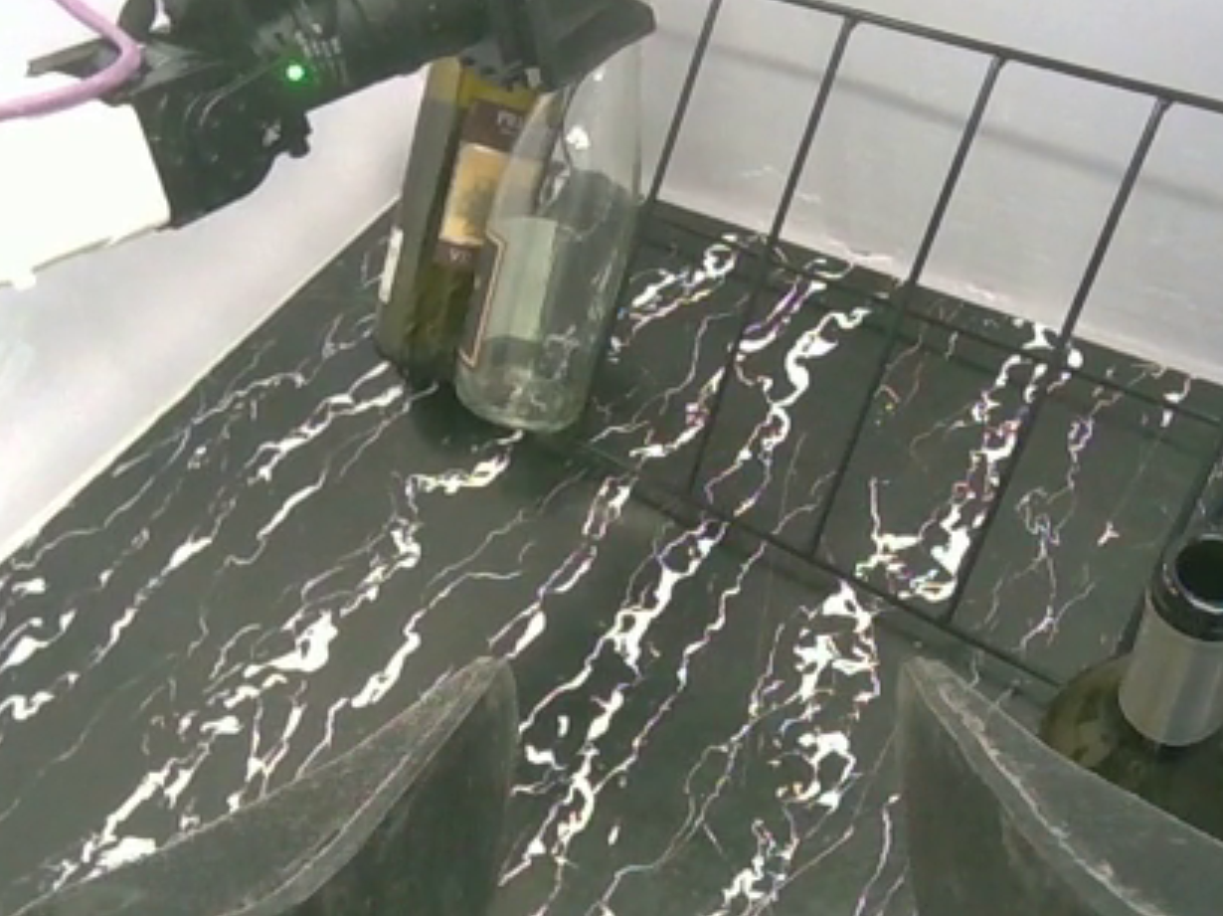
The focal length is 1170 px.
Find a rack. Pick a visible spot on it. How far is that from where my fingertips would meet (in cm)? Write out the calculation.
Where the fingertips would meet: at (702, 690), depth ≈ 14.9 cm
Rack: at (914, 314), depth ≈ 76.0 cm
Ahead = object depth − fingertip depth = 76.0 − 14.9 = 61.1 cm
Right of the fingertips ≈ 13.1 cm
Down from the fingertips ≈ -16.2 cm
Distance = √(ahead² + right² + down²) = √(61.1² + 13.1² + (-16.2)²) = 64.6 cm
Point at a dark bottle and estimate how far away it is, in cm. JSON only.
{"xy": [469, 117], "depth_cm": 68.2}
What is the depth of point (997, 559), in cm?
64.3
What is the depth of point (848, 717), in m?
0.600
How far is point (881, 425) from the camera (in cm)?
71.0
